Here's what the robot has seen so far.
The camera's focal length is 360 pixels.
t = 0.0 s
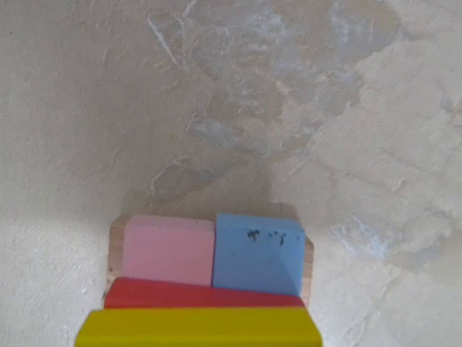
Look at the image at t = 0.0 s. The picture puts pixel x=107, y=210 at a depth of 0.15m.
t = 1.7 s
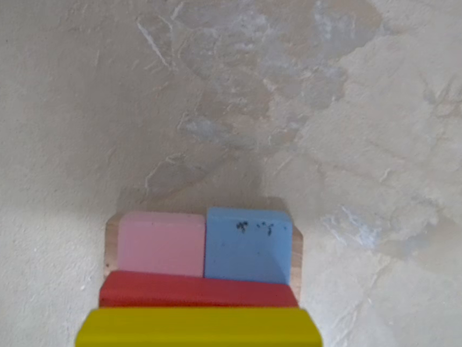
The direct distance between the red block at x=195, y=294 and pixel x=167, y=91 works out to 0.08m.
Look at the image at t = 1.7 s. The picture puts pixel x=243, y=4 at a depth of 0.14m.
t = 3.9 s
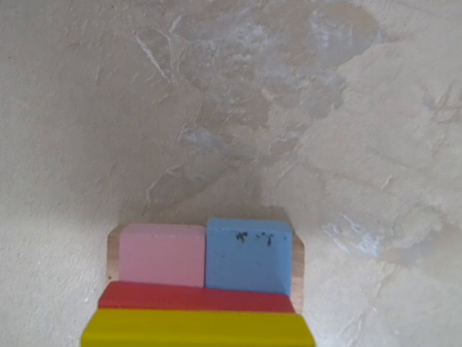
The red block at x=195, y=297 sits 0.12m from the camera.
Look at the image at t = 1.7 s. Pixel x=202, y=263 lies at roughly 0.12m from the camera.
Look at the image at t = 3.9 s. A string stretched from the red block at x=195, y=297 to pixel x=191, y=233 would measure 0.02m.
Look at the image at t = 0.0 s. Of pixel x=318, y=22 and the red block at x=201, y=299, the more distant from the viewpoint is pixel x=318, y=22.
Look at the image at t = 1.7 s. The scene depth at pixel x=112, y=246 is 0.13m.
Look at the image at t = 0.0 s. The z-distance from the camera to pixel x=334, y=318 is 0.16m.
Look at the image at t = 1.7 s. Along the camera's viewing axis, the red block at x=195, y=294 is 0.11m out.
